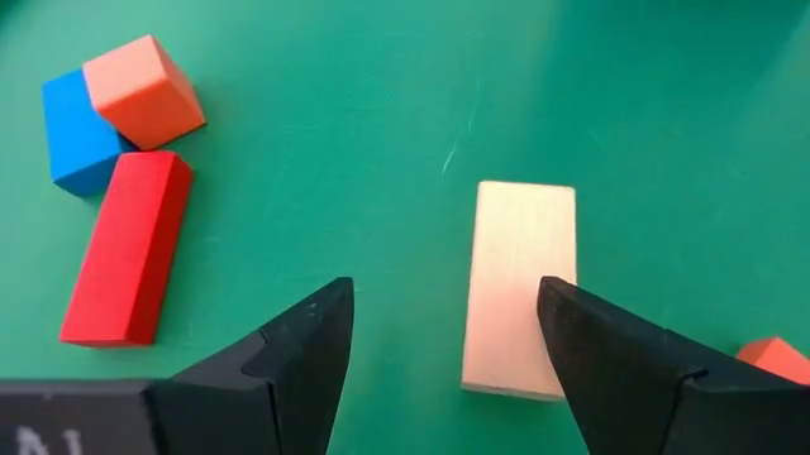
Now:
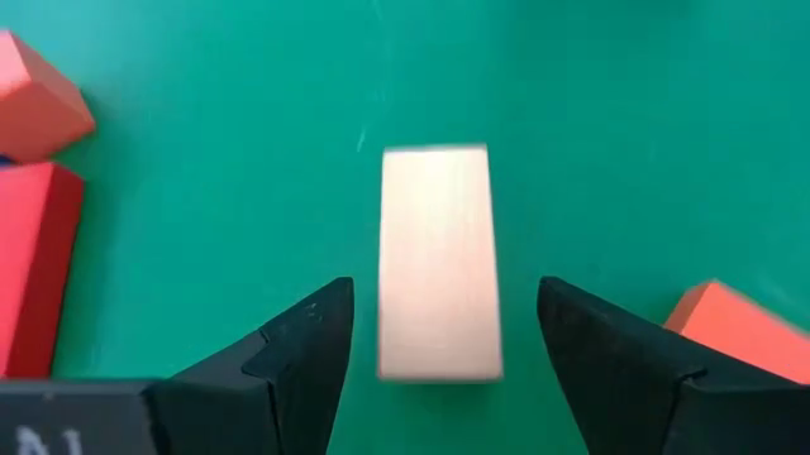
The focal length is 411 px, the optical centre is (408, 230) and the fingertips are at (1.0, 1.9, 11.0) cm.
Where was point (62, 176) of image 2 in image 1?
[178, 166]
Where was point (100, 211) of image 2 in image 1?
[203, 200]
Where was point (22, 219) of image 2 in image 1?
[145, 202]
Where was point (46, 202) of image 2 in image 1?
[165, 190]
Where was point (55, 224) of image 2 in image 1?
[169, 208]
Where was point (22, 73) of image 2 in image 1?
[158, 73]
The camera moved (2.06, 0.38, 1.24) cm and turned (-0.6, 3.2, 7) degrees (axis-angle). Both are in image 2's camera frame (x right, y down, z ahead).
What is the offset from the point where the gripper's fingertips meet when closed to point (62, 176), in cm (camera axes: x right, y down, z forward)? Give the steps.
Same point in image 1: (178, 166)
Lens distortion: small
With the camera's turn undone = (178, 166) rotated by (0.6, -3.2, -7) degrees = (140, 190)
Shift in x = 140 − 62 = 78 px
Pixels from centre = 140 − 408 = -268 px
Depth = (focal length × move right − pixels from centre × move ahead) ÷ shift = (411 × 2.06 − (-268) × 1.24) ÷ 78 = (846.66 − (-332.32)) ÷ 78 = 1178.98 ÷ 78 = 15.1 cm
Right of the camera ≈ -12.9 cm
Down from the camera ≈ -2.0 cm
From the fingertips = (right, down, depth) − fingertips = (-12.9, -2.0, 15.1) − (1.0, 1.9, 11.0) = (-13.9, -3.9, 4.1) cm
Between the fingers? no
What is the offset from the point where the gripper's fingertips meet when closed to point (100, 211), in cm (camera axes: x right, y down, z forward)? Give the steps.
Same point in image 1: (203, 200)
Lens distortion: small
With the camera's turn undone = (203, 200) rotated by (0.6, -3.2, -7) degrees = (171, 222)
Shift in x = 171 − 100 = 71 px
Pixels from centre = 171 − 408 = -237 px
Depth = (focal length × move right − pixels from centre × move ahead) ÷ shift = (411 × 2.06 − (-237) × 1.24) ÷ 71 = (846.66 − (-293.88)) ÷ 71 = 1140.54 ÷ 71 = 16.1 cm
Right of the camera = (x − centre x) × depth ÷ focal length = (100 − 408) × 16.1 ÷ 411 = -12.1 cm
Down from the camera = (y − centre y) × depth ÷ focal length = (211 − 230) × 16.1 ÷ 411 = -0.7 cm
From the fingertips = (right, down, depth) − fingertips = (-12.1, -0.7, 16.1) − (1.0, 1.9, 11.0) = (-13.1, -2.6, 5.1) cm
Between the fingers? no
